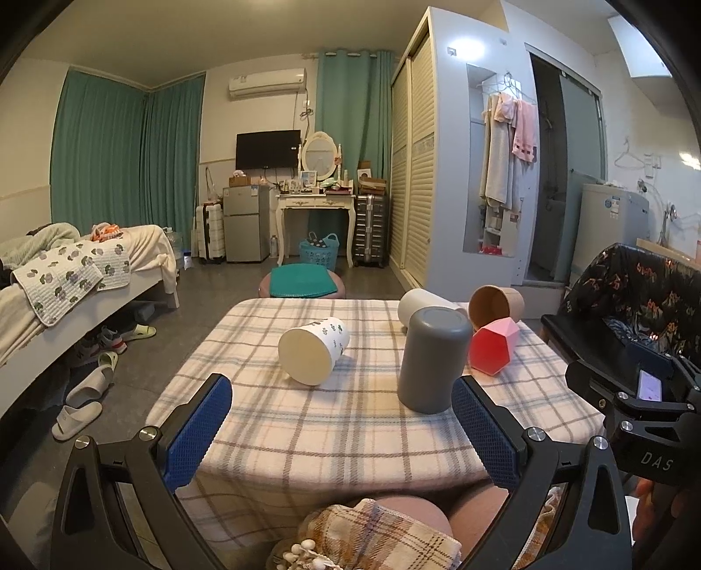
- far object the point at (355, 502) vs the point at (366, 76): The point at (366, 76).
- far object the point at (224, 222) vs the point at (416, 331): The point at (224, 222).
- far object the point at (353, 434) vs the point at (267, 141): The point at (267, 141).
